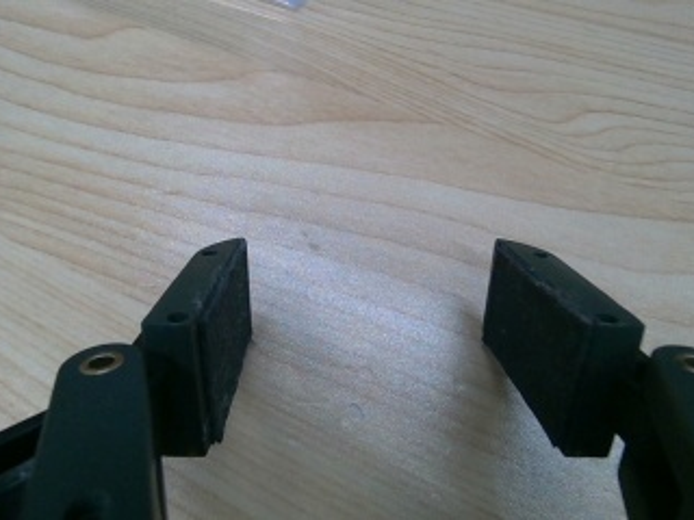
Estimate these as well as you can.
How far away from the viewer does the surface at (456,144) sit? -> 13.9 cm
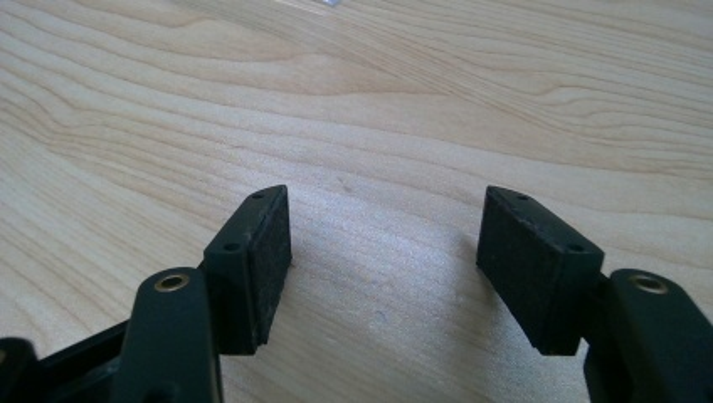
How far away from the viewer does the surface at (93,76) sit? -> 14.6 cm
